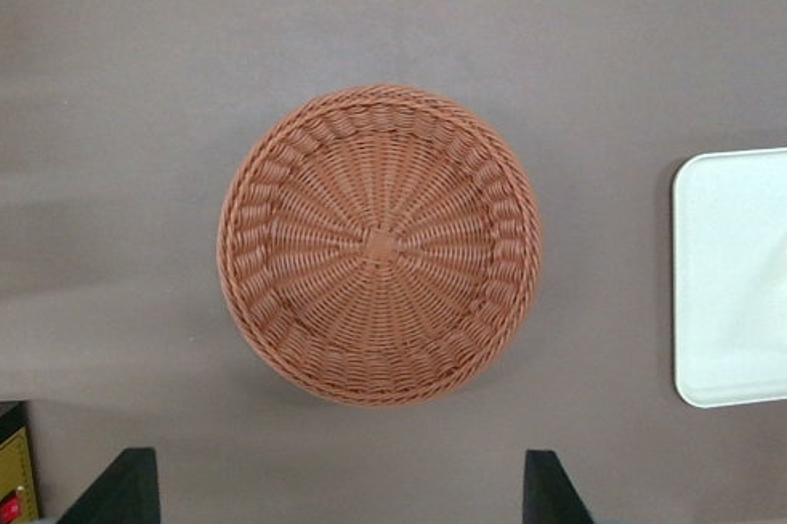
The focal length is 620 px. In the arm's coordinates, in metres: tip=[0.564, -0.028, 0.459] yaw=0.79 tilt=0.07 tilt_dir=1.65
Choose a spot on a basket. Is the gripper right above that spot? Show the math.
Basket: at (380, 245)
Going straight down, the gripper lands at: (357, 261)
Offset right in the picture ~ 0.023 m
Offset up in the picture ~ 0.015 m
Picture right, in the arm's axes = (cos(yaw), sin(yaw)) = (cos(0.79), sin(0.79)) = (0.704, 0.710)
Picture up, in the arm's axes = (-sin(yaw), cos(yaw)) = (-0.710, 0.704)
Move = offset right * picture right + offset up * picture up = 0.023 * (0.704, 0.710) + 0.015 * (-0.710, 0.704) = (0.006, 0.027) m
Goal = tip + move = (0.564, -0.028) + (0.006, 0.027) = (0.570, -0.001) m
Length of the move = sqrt(0.006**2 + 0.027**2) = 0.028 m
Lined up (within 0.02 m)? 0.028 >= 0.02, so no
